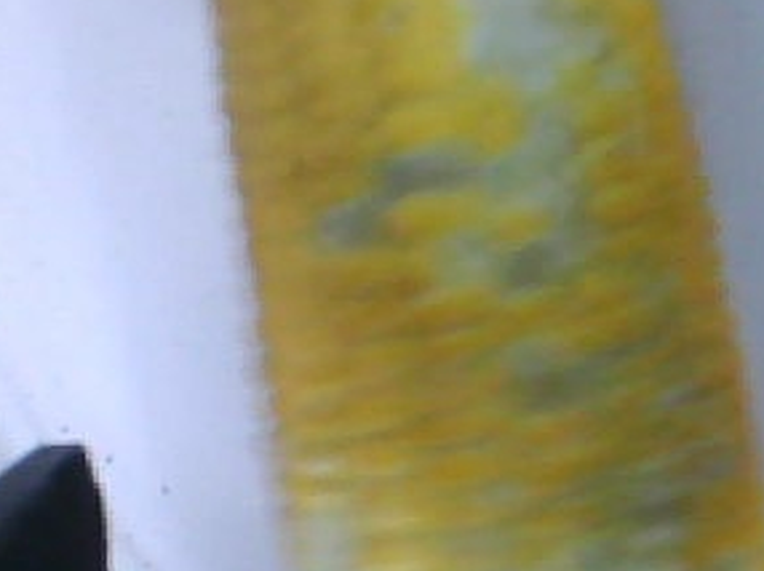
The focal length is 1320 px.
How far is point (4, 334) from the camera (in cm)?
18.2
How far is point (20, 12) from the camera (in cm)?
17.3
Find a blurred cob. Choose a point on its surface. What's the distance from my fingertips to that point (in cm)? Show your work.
Where the fingertips would meet: at (506, 518), depth ≈ 12.0 cm
Blurred cob: at (492, 134), depth ≈ 10.8 cm
Forward = object depth − fingertip depth = 10.8 − 12.0 = -1.2 cm
Right of the fingertips ≈ -0.1 cm
Down from the fingertips ≈ -3.5 cm
Straight-line distance = √(forward² + right² + down²) = √((-1.2)² + (-0.1)² + (-3.5)²) = 3.7 cm
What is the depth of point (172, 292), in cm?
17.5
